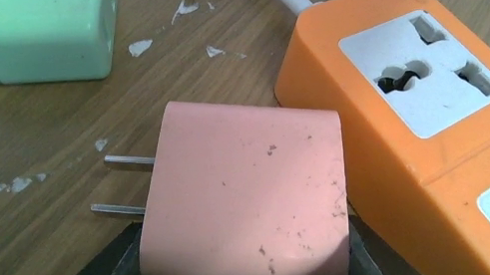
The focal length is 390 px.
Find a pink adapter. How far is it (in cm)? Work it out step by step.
Pixel: (246, 207)
Endpoints: (149, 193), (346, 204)
Span in pixels = sqrt((346 - 149)^2 + (204 - 193)^2) = 197 px
True span ≈ 4.0 cm
Depth = focal length * true span / span in pixels = 390 * 4.0 / 197 = 7.9 cm
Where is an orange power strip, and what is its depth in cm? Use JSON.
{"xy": [452, 147], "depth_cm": 8.9}
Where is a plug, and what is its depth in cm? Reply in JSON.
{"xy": [22, 13], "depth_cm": 10.6}
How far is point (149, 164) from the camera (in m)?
0.111
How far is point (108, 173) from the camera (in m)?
0.111
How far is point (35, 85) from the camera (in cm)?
12.5
